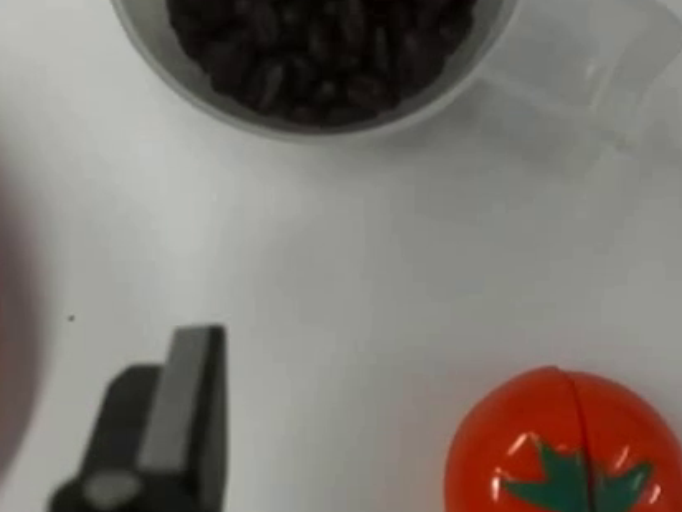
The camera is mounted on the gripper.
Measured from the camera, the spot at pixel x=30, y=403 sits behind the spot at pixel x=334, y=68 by 0.058 meters.
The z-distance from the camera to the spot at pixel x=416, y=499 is 0.319 meters.
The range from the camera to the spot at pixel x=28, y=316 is 0.317 meters.
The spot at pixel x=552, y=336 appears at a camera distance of 0.315 meters.
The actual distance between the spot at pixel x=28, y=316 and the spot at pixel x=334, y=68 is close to 0.113 meters.
